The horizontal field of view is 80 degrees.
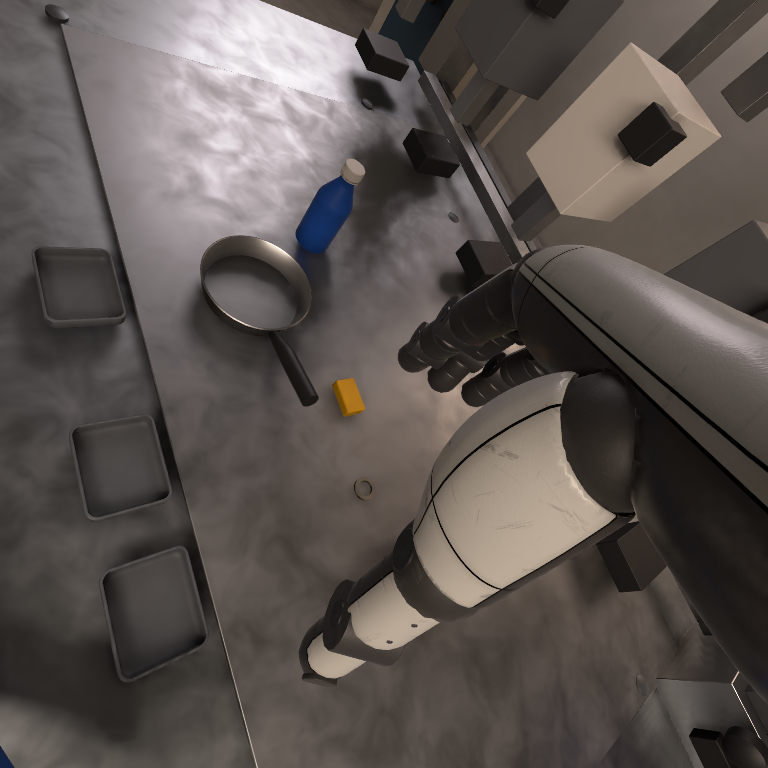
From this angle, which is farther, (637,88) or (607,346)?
(637,88)

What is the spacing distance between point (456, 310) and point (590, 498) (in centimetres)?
12.9

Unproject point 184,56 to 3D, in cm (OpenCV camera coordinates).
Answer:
(-33.7, -55.4, 77.2)

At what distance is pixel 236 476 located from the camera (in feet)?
1.689

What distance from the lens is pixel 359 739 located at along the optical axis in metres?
0.468

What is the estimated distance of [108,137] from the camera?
0.615 metres

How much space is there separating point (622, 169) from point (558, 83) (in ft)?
9.202

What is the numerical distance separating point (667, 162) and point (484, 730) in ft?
2.613

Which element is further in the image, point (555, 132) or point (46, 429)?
point (555, 132)

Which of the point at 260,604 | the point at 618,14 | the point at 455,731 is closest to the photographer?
the point at 260,604

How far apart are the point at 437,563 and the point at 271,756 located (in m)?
0.440

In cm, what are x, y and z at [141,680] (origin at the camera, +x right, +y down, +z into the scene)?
(-21.5, 26.3, 40.5)

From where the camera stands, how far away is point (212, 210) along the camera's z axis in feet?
2.148

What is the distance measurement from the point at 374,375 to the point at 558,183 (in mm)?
397

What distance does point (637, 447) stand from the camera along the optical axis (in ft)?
0.288

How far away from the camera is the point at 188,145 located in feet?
2.238

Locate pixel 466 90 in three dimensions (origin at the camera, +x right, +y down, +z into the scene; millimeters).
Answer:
(155, -552, 859)

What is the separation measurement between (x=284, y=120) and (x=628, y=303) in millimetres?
885

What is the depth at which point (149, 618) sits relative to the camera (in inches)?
16.56

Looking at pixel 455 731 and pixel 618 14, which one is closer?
pixel 455 731

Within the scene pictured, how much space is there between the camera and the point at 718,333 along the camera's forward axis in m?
0.086

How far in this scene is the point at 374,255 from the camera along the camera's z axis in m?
0.799

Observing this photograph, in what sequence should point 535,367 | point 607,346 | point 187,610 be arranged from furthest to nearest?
point 187,610 > point 535,367 > point 607,346
